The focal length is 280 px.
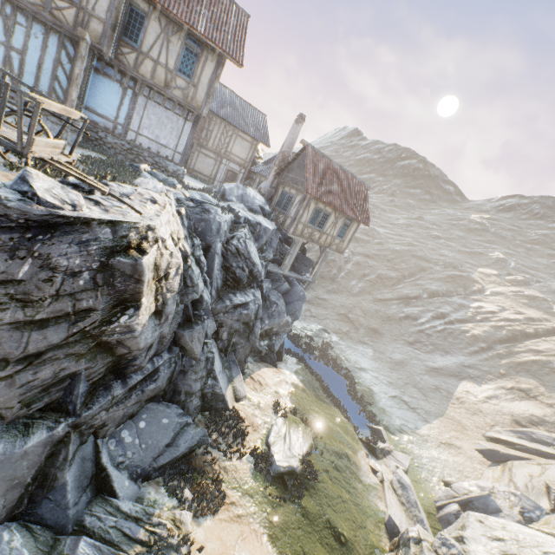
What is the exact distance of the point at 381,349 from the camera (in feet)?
105

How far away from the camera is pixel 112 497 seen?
740cm

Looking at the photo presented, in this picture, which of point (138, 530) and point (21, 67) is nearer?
point (138, 530)

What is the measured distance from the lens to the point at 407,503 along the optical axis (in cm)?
1406

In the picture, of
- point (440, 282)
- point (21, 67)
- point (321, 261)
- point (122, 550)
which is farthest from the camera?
point (440, 282)

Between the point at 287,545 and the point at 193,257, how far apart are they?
10166 millimetres

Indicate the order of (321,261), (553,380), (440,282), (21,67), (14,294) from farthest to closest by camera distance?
(440,282)
(553,380)
(321,261)
(21,67)
(14,294)

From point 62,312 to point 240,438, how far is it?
944cm

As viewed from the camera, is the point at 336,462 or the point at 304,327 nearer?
the point at 336,462

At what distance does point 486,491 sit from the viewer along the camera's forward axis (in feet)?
49.7

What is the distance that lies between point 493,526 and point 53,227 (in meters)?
19.1

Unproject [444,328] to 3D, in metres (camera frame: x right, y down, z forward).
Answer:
(21.39, 6.50, 35.56)

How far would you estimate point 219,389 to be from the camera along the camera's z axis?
38.3 feet

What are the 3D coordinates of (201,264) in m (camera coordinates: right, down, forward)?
(-2.85, -0.47, 10.41)

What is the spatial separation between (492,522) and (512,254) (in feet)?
242

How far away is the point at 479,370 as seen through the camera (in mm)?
30094

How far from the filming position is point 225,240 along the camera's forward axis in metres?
12.9

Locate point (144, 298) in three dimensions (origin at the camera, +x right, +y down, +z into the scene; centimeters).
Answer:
(-314, 50, 654)

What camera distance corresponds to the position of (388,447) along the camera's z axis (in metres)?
18.1

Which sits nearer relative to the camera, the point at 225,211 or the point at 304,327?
the point at 225,211

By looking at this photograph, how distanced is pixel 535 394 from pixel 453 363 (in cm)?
699

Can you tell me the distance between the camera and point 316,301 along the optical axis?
37625 millimetres

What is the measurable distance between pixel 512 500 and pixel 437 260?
156 feet
